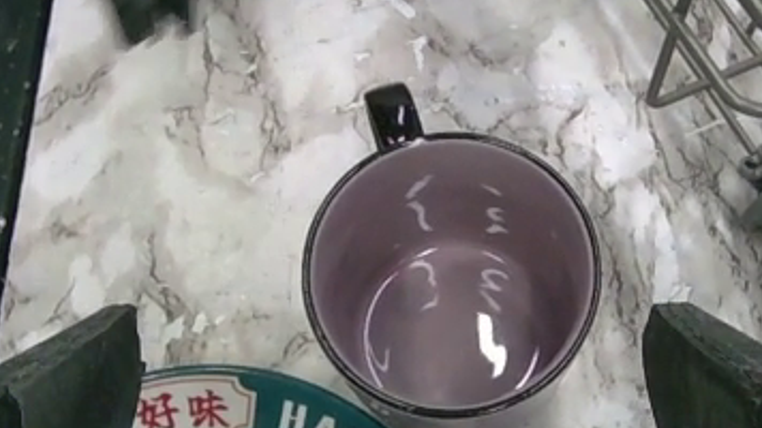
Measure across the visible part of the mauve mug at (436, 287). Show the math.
Actual size ≈ 9.1 cm
Endpoints: (371, 409), (514, 145)
Size in pixels = √((514 − 371)² + (409 − 145)²) = 300 px
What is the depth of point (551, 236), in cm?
28.2
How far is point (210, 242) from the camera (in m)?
0.350
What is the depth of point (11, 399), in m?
0.101
